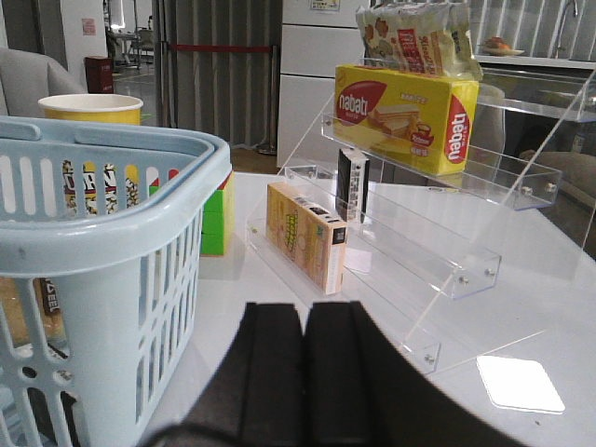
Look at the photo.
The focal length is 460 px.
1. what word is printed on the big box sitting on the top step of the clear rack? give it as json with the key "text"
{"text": "nabati"}
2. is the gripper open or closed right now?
the gripper looks closed, or very nearly so, with its dark fingers together at the bottom of the view.
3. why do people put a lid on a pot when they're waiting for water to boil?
the lid keeps the heat in, so the water boils faster.
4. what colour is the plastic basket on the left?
light blue
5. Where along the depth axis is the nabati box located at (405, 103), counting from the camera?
18.7 inches
